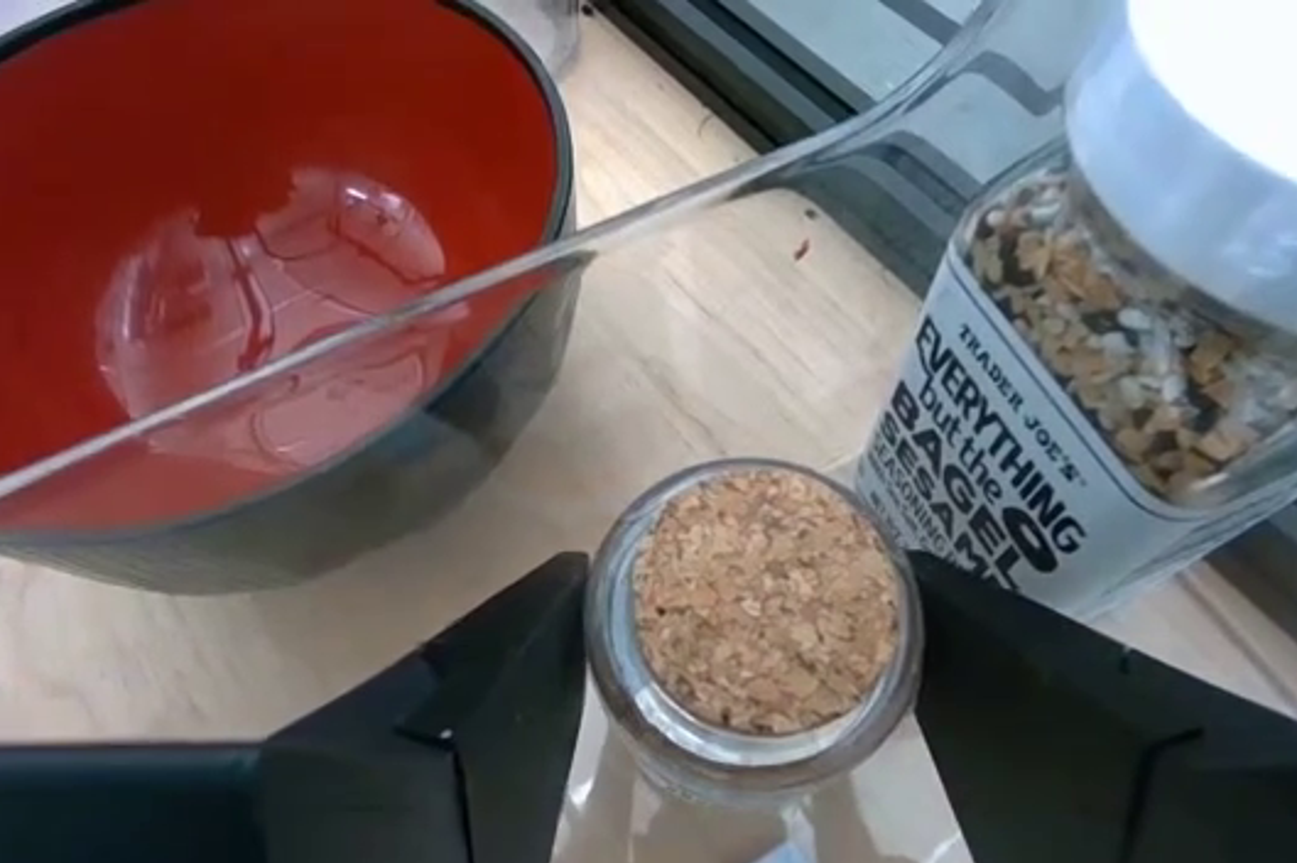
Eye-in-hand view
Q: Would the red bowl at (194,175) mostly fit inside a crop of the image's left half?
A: yes
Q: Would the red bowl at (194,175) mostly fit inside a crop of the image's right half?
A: no
